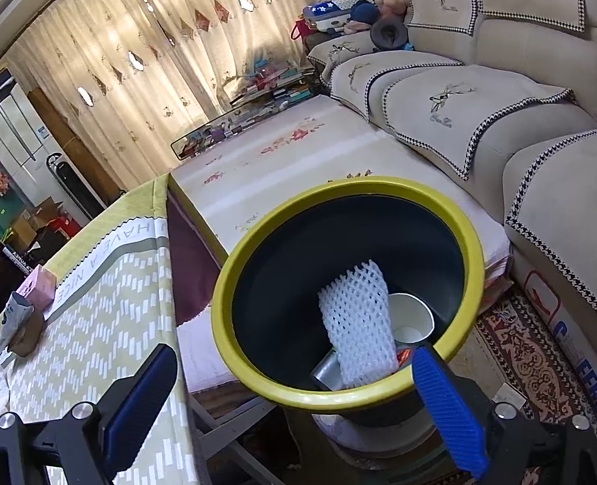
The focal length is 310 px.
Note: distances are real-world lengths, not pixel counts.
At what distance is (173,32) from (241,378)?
2877 mm

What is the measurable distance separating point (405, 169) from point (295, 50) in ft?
6.39

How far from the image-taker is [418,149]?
106.7 cm

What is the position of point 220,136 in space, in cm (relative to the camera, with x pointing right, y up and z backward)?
(-62.8, 86.8, -232.4)

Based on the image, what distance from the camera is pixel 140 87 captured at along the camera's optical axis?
2.25 m

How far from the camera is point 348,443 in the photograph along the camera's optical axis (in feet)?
1.15

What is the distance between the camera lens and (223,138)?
92.02 inches

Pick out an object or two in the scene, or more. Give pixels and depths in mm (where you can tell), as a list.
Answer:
- bin [349,395]: 164 mm
- white foam net sleeve [359,323]
- table [113,298]: 251 mm
- white paper cup [411,320]: 356 mm

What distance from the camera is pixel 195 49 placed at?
2.20 metres

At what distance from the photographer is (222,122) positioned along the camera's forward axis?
2.35 metres

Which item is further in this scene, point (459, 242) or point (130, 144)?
point (130, 144)

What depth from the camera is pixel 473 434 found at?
0.06 meters

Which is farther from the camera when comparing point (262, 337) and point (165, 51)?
point (165, 51)

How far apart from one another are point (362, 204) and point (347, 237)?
0.05 meters

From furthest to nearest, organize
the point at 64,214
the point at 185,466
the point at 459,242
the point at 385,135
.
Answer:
the point at 64,214 > the point at 385,135 > the point at 459,242 > the point at 185,466

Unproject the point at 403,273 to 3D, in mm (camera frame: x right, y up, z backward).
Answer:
(127, -36, -354)

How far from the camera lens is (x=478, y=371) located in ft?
2.25

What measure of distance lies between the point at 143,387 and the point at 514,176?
2.559 ft
